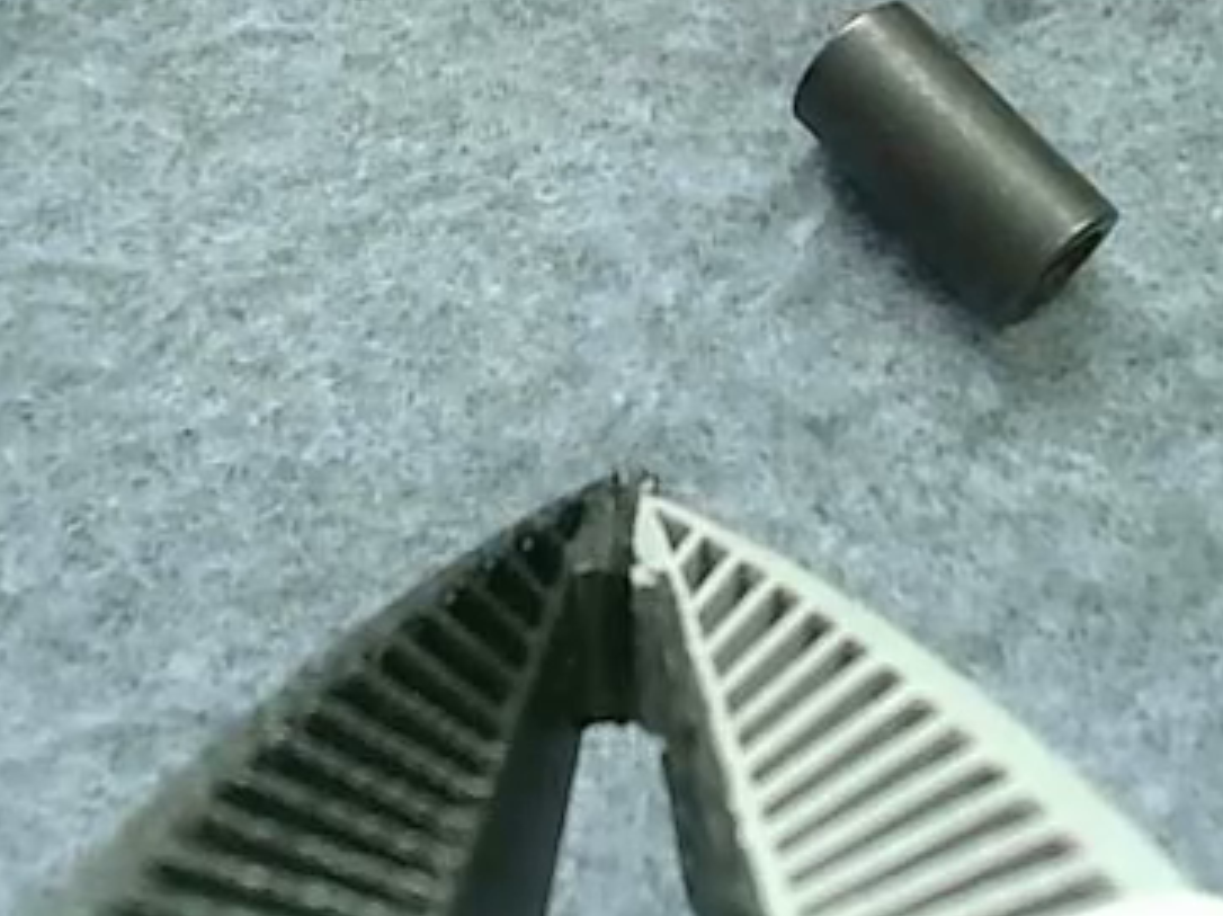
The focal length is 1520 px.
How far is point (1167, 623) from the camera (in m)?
0.156
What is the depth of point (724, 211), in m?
0.176
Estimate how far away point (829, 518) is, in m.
0.163
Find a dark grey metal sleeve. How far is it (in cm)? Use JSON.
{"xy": [937, 153], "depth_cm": 16.0}
